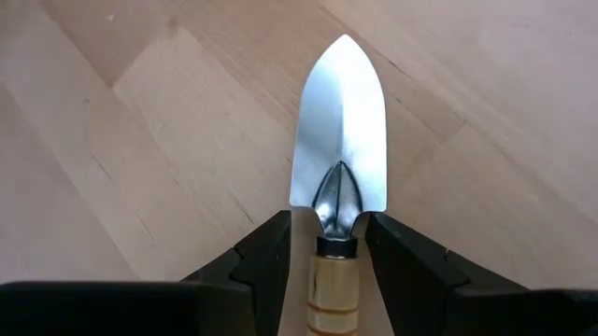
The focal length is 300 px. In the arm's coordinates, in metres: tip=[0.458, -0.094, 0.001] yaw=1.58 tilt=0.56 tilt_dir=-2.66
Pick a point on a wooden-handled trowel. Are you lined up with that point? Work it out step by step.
Wooden-handled trowel: at (338, 177)
Where the gripper would land: (329, 223)
Offset right in the image ≈ 0.004 m
Offset up in the image ≈ 0.016 m
Image right, in the arm's axes = (cos(yaw), sin(yaw)) = (cos(1.58), sin(1.58)) = (-0.009, 1.000)
Image up, in the arm's axes = (-sin(yaw), cos(yaw)) = (-1.000, -0.009)
Move = offset right × image right + offset up × image up = 0.004 × (-0.009, 1.000) + 0.016 × (-1.000, -0.009) = (-0.016, 0.004) m
Goal = tip + move = (0.458, -0.094) + (-0.016, 0.004) = (0.442, -0.090) m
Distance to move = √((-0.016)² + 0.004²) = 0.016 m
Lined up (within 0.02 m)? 0.016 < 0.02, so yes
